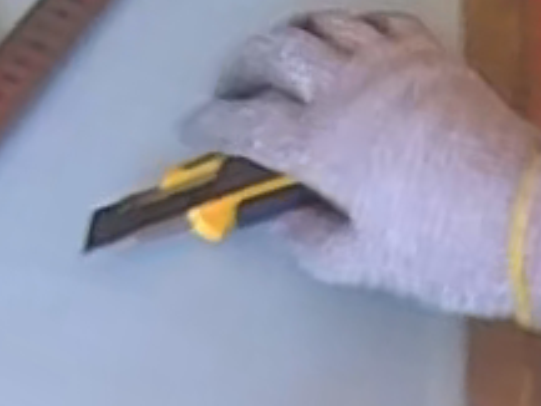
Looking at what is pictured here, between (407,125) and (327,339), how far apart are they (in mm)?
96

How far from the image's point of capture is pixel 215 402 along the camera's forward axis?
51.6 cm

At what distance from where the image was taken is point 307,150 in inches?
18.99

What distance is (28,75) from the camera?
575mm

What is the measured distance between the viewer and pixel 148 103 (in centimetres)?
57.3

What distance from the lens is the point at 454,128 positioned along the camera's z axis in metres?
0.471

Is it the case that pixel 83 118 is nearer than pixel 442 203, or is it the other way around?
pixel 442 203

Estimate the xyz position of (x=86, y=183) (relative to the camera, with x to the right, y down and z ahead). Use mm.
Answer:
(-72, -8, 547)

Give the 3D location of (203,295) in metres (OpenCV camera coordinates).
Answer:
(-0.025, 0.034, 0.526)

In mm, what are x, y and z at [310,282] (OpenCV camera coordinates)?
(15, 29, 523)

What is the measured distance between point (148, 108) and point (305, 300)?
0.108m

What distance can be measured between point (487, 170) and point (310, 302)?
0.314ft

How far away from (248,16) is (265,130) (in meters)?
0.120

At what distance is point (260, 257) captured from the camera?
528 millimetres

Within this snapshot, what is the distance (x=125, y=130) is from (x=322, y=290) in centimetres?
10.6

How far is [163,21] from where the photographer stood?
1.975 feet

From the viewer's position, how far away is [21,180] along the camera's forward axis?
54.9 cm

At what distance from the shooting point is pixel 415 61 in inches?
19.34

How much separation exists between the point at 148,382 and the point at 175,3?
0.583 feet
